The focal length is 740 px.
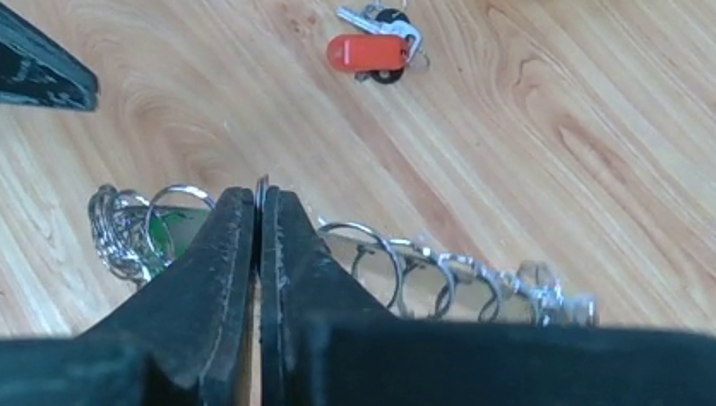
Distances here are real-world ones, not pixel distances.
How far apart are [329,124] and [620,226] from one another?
0.170 m

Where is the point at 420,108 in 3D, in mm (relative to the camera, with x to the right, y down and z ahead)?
(35, -56, 437)

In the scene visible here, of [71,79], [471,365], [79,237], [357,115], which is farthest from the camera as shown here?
[357,115]

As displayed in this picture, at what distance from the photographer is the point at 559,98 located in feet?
1.467

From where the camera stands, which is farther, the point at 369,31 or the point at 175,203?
the point at 369,31

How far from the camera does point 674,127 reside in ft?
1.476

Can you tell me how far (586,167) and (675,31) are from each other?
0.108 metres

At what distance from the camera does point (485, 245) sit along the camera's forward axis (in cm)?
42.2

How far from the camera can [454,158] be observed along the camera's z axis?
432 millimetres

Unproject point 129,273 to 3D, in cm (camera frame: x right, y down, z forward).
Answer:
(-12.4, 3.8, 39.2)

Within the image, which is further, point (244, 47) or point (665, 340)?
point (244, 47)

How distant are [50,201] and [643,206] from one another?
1.093 ft

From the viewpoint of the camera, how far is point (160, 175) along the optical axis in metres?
0.411

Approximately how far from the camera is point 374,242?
415mm

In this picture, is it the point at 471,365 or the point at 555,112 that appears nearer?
the point at 471,365

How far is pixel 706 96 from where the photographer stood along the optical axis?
45.7 centimetres

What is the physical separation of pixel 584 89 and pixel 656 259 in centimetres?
10.3

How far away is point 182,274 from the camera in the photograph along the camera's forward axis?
0.097m

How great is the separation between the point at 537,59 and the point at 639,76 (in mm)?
61

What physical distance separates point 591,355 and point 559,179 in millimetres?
412

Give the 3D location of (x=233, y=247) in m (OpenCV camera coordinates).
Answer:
(-0.018, 0.006, 0.108)

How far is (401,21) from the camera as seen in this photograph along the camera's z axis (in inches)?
17.45

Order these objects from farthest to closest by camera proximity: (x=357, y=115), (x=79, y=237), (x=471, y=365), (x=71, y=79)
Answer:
(x=357, y=115), (x=79, y=237), (x=71, y=79), (x=471, y=365)
